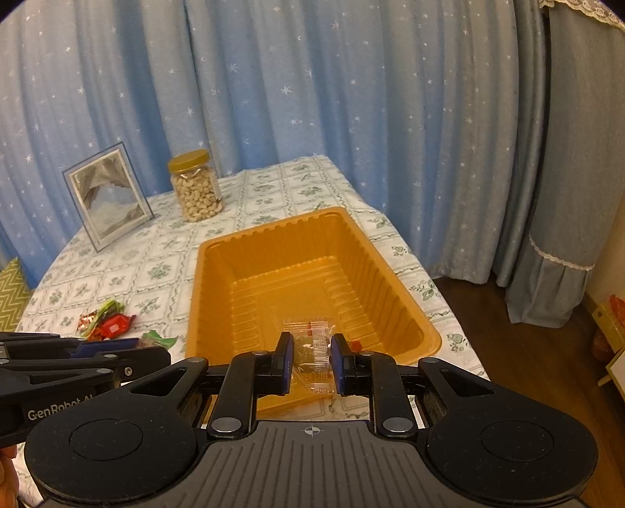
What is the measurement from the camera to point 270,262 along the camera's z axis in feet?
1.349

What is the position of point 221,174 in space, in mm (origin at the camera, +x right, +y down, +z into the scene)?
(-271, -288, 821)

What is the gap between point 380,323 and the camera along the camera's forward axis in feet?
0.972

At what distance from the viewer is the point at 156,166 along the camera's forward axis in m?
0.803

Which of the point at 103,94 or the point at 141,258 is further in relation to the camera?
the point at 103,94

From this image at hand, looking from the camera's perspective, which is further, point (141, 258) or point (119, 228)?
point (119, 228)

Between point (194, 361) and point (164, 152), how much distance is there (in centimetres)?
91.8

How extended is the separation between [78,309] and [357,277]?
1.625ft

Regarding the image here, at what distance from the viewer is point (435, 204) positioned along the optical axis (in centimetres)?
109.4

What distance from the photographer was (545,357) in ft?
3.026

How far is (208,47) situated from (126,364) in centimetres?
82.9

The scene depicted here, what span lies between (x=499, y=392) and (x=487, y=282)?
1520mm

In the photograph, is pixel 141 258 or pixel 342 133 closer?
pixel 141 258

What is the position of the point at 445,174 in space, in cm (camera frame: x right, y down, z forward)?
(52.6, -37.9, 102.0)

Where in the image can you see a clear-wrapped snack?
(313,352)

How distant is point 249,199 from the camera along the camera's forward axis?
2.062 feet

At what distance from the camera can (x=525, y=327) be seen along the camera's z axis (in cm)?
106.2

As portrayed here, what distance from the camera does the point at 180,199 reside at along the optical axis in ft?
1.866
